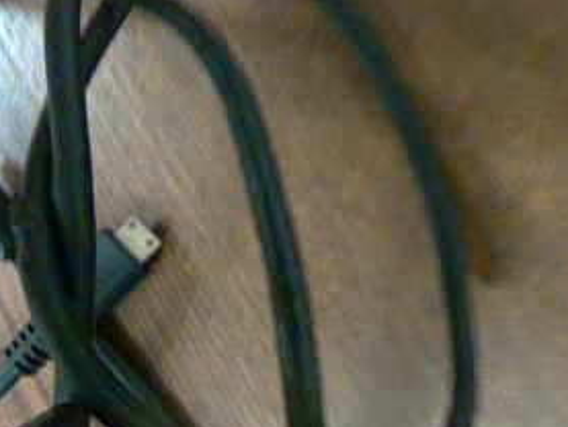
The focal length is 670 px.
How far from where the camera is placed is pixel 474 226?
147mm

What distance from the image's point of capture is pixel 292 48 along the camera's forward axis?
0.160 meters

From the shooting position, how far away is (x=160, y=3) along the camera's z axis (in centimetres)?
16.0

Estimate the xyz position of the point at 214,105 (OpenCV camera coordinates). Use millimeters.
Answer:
(-17, -27, 167)

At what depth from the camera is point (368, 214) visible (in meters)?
0.155

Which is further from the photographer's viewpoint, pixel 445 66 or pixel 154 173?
pixel 154 173

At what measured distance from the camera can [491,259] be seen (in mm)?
146

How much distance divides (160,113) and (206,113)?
12mm

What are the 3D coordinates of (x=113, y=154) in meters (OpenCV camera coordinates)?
(-0.043, -0.015, 0.176)

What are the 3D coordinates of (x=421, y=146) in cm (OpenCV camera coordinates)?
(3.2, -1.5, 14.9)

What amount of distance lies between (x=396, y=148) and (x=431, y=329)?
42mm

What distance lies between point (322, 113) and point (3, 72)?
0.090 metres

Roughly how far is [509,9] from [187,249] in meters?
0.096

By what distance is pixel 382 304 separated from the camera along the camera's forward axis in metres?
0.155

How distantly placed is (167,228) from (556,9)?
0.106m

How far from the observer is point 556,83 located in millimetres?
140

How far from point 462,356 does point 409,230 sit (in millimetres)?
31

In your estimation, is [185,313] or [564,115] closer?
[564,115]

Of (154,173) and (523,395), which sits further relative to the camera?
(154,173)

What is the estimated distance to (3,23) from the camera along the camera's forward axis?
186mm

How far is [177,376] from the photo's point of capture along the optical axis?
0.566ft
